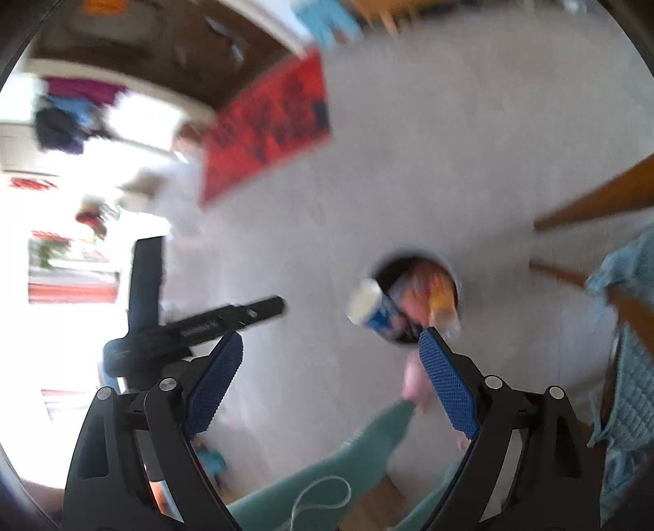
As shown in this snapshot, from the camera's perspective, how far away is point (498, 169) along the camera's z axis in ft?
2.030

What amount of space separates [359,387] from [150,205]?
3.098 meters

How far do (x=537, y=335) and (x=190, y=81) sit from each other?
7.964 feet

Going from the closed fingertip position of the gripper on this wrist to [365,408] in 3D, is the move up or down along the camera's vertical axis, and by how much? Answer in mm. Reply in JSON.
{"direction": "down", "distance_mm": 499}

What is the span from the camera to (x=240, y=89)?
1441 millimetres

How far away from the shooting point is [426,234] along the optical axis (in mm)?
753

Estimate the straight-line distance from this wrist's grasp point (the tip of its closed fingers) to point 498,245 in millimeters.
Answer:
708

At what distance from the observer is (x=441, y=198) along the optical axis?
0.726m

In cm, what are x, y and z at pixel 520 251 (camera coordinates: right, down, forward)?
(55.2, -4.8, 59.1)

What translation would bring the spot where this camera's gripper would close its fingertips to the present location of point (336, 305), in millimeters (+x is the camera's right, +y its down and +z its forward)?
(14, 105, 798)

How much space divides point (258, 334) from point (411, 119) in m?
1.154

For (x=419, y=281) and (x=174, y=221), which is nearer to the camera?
(x=419, y=281)

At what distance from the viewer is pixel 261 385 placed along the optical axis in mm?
1151

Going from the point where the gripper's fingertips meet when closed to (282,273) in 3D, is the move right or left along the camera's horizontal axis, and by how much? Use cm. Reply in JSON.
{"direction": "left", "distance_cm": 21.7}

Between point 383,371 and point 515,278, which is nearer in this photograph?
point 515,278

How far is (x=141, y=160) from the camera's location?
1792mm

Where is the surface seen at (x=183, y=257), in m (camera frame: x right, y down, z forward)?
(-1.142, -0.074, 1.692)

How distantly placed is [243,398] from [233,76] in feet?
7.179

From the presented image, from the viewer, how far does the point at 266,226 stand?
114.9 cm

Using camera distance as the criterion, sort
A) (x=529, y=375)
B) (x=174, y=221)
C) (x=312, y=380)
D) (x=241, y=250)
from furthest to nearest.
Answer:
(x=174, y=221), (x=241, y=250), (x=312, y=380), (x=529, y=375)

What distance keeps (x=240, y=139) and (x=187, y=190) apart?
29.46 inches

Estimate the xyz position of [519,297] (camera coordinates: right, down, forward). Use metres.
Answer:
(0.549, 0.089, 0.589)

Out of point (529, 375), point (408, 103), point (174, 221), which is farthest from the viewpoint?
point (174, 221)

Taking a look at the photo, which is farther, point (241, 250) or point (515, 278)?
point (241, 250)

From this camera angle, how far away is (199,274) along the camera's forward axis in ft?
4.995

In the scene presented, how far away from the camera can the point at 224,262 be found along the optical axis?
1.341m

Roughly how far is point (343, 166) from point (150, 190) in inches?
105.63
